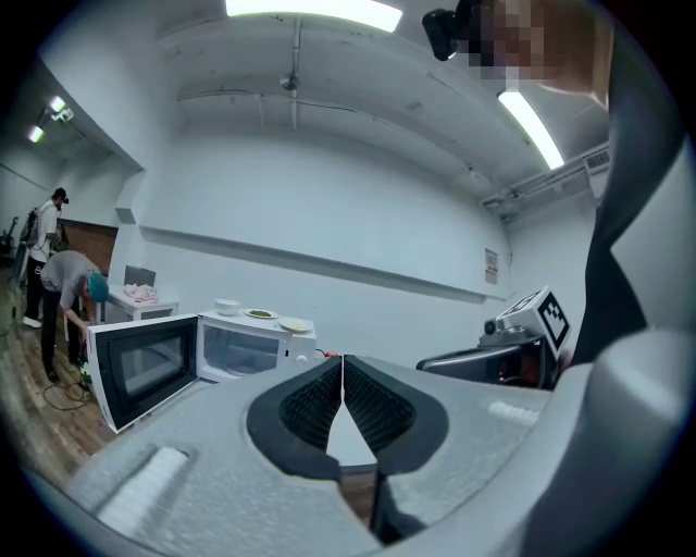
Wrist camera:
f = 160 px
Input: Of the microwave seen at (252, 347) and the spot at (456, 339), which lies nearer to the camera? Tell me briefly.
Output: Closer: the microwave seen at (252, 347)
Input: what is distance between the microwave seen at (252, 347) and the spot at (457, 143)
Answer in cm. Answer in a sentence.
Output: I'd say 307 centimeters.
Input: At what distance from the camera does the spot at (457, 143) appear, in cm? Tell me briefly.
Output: Estimated at 160 centimeters.
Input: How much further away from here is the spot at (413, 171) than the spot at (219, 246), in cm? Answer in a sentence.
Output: The spot at (413, 171) is 48 centimeters farther back.
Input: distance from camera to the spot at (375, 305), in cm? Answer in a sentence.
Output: The depth is 180 centimeters.
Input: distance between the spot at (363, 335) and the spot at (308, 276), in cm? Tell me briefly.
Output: Somewhere around 88 centimeters.
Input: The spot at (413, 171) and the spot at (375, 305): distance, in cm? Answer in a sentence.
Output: My estimate is 190 centimeters.
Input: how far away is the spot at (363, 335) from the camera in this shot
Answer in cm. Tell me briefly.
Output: 176 centimeters, roughly.
